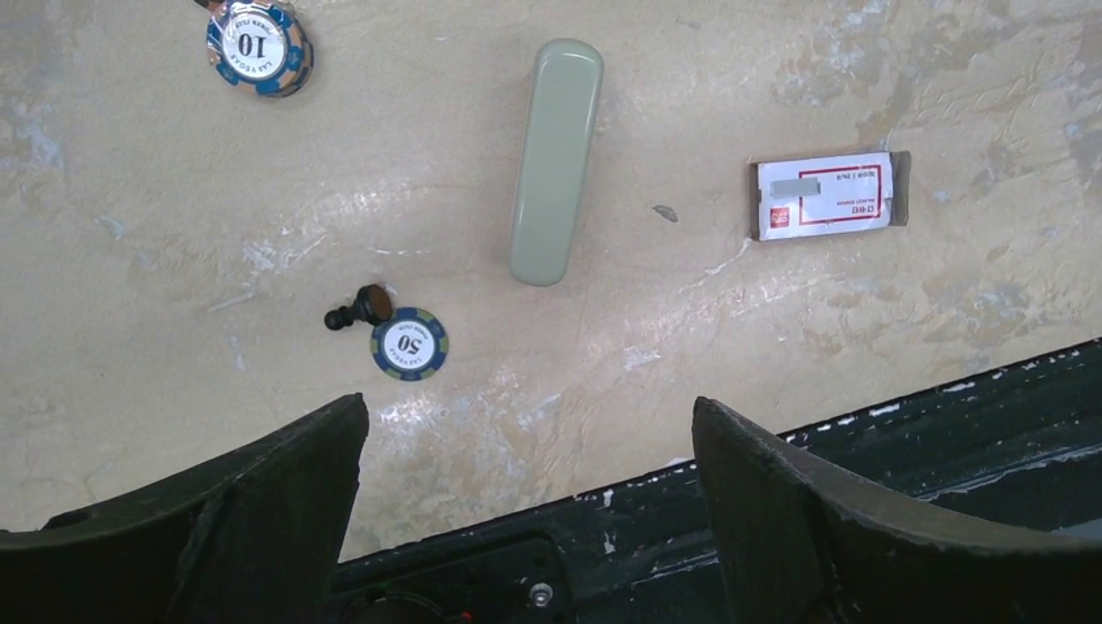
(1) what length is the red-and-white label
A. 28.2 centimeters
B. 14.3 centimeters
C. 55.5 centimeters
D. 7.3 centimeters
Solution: D. 7.3 centimeters
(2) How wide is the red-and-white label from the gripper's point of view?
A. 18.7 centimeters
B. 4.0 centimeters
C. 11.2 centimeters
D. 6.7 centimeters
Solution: B. 4.0 centimeters
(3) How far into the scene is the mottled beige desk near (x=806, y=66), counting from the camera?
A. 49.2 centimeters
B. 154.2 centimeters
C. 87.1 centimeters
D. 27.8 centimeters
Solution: D. 27.8 centimeters
